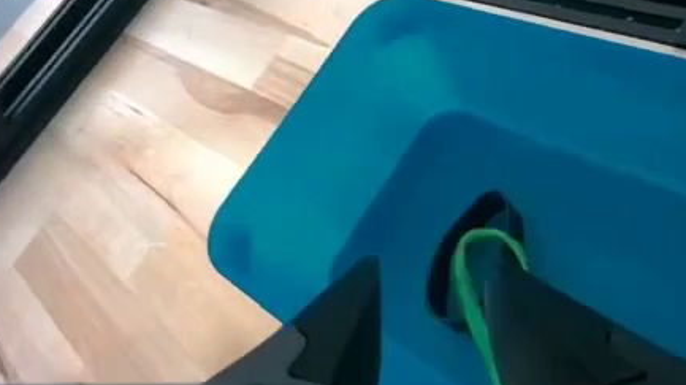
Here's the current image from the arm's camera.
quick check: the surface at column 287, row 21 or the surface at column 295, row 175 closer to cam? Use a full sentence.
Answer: Checking the surface at column 287, row 21 against the surface at column 295, row 175, the one with less depth is the surface at column 295, row 175.
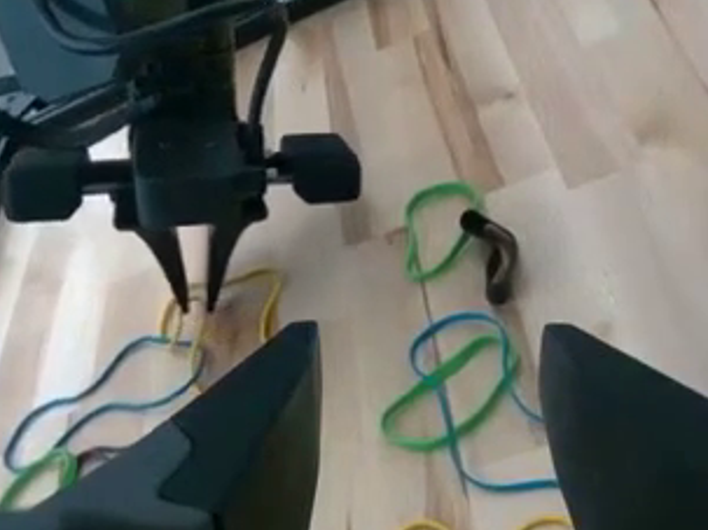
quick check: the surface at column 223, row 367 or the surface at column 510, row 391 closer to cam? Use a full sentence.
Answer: Checking the surface at column 223, row 367 against the surface at column 510, row 391, the one with less depth is the surface at column 510, row 391.
